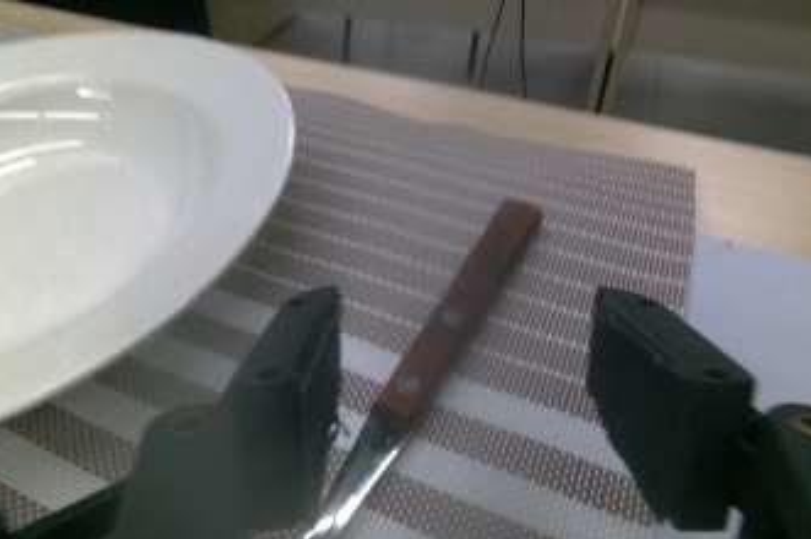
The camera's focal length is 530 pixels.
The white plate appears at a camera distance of 22.5 cm.
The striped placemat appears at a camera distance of 13.1 cm.
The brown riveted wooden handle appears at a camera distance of 16.1 cm.
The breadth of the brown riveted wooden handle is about 1.4 cm.
